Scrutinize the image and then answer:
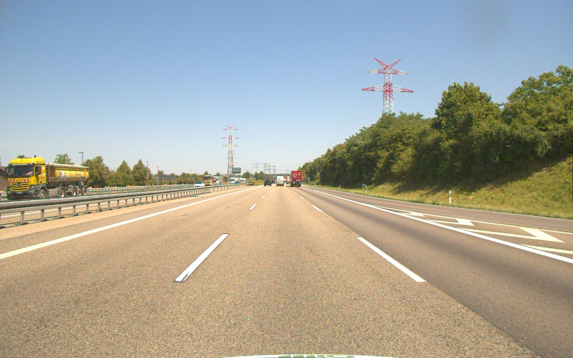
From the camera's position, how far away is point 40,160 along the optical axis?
4217cm

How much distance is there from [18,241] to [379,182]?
6287 centimetres

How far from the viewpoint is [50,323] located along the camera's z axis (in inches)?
201

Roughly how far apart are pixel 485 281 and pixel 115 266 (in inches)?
245

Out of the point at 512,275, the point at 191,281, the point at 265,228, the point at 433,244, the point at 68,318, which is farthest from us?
the point at 265,228

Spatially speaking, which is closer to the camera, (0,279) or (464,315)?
(464,315)

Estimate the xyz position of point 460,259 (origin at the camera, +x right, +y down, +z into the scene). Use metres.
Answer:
(3.51, 1.65, 9.97)

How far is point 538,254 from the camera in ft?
34.8

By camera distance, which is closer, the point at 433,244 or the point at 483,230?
the point at 433,244

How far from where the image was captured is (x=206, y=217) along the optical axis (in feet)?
65.6

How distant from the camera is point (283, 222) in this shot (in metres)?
18.2

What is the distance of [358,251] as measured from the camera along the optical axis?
35.6 ft

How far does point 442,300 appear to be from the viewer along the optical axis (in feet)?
21.0

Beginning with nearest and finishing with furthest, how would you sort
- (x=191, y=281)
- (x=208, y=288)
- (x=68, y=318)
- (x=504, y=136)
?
(x=68, y=318) → (x=208, y=288) → (x=191, y=281) → (x=504, y=136)

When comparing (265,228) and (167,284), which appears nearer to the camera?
(167,284)

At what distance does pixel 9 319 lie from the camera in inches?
205

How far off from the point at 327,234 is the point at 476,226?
653 centimetres

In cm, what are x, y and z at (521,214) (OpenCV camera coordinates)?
(1242, 197, 2601)

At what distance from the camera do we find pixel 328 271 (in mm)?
8269

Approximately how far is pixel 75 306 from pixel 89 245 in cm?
557

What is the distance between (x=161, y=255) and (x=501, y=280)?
6.40 metres

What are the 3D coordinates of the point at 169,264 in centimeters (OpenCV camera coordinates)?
(-220, 153, 874)

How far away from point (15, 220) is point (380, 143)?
64.8 metres
